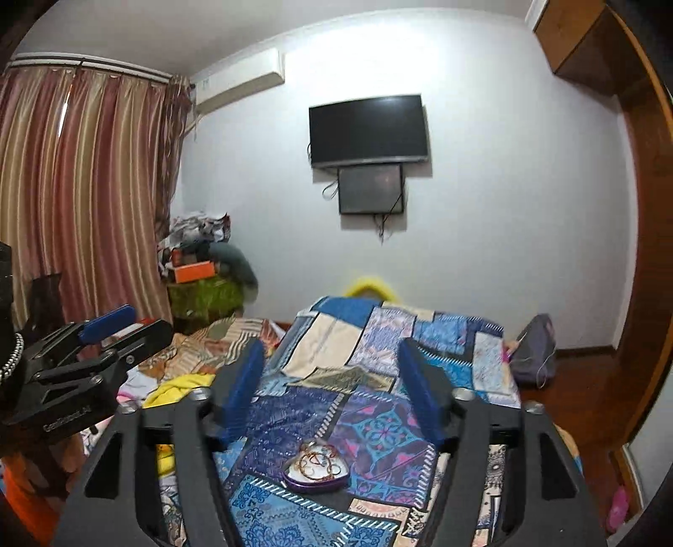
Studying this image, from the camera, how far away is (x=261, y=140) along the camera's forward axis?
171.1 cm

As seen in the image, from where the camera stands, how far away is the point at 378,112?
52.12 inches

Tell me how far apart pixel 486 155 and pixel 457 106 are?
14.12 inches

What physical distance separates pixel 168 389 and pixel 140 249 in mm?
1517

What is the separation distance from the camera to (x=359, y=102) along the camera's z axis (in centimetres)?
134.5

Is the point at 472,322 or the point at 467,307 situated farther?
the point at 467,307

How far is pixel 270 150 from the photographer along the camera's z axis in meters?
1.702

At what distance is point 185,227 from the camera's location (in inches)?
66.81

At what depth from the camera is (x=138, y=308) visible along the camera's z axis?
155.2 cm

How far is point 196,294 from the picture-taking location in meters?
1.614

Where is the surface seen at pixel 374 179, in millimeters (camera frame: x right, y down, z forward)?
(277, -585, 1436)

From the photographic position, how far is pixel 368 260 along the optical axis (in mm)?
1650

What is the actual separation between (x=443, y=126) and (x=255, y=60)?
4.867 ft

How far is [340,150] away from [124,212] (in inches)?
64.57

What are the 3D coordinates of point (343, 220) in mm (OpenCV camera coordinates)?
(102, -374, 1645)

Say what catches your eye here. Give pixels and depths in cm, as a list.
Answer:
- yellow blanket (181, 387): 58.9 cm

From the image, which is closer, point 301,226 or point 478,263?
point 478,263

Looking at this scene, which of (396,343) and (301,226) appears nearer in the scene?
(396,343)
